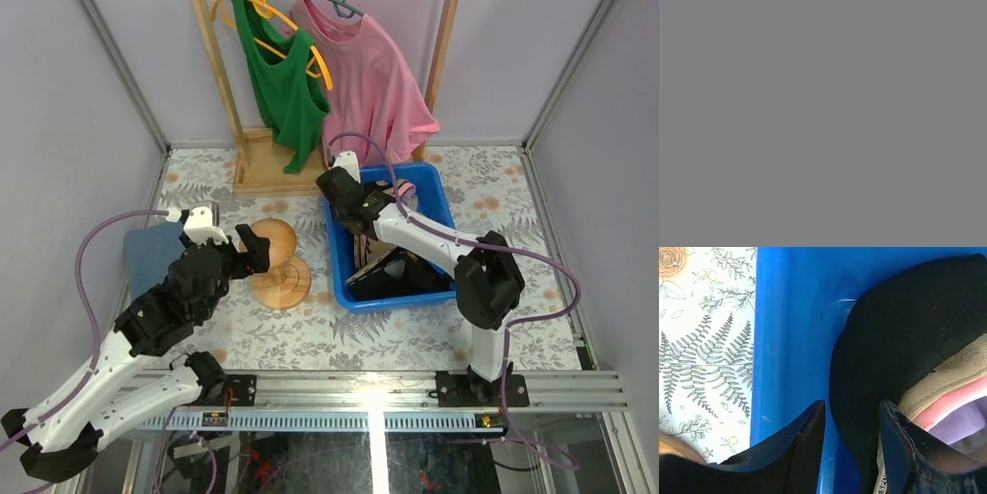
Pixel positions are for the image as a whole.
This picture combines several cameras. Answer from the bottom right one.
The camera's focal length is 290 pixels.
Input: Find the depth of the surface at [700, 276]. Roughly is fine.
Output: 29 centimetres
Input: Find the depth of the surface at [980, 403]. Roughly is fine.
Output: 17 centimetres
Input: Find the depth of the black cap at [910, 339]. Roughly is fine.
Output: 16 centimetres
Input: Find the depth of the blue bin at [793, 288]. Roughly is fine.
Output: 17 centimetres
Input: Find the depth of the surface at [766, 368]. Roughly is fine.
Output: 16 centimetres
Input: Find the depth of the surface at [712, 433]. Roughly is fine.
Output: 28 centimetres
